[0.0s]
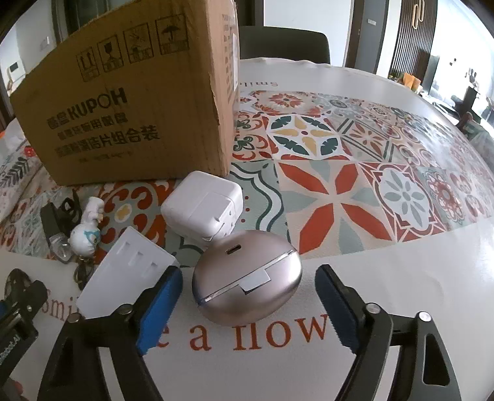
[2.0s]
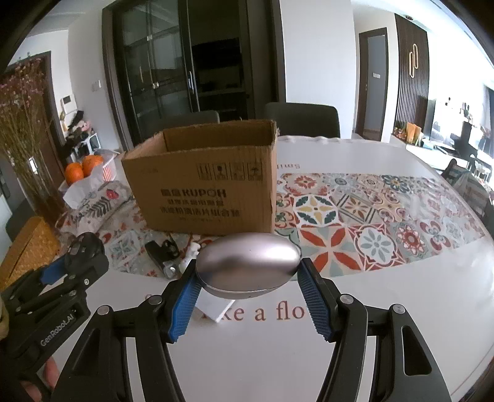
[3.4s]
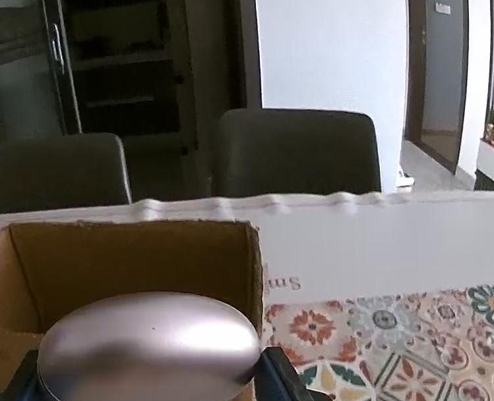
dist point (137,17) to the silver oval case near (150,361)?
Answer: 1694 mm
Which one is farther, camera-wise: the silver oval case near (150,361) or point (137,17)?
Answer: point (137,17)
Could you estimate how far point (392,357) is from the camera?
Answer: 389 mm
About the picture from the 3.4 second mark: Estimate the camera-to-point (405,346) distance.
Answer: 402 mm
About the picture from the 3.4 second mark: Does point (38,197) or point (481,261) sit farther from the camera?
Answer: point (38,197)
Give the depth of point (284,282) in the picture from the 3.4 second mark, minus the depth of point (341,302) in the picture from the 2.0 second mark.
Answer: 439 mm
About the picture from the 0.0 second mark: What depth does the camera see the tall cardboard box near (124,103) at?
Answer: 106 mm
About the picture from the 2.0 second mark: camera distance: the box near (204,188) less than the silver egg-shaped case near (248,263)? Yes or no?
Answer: no
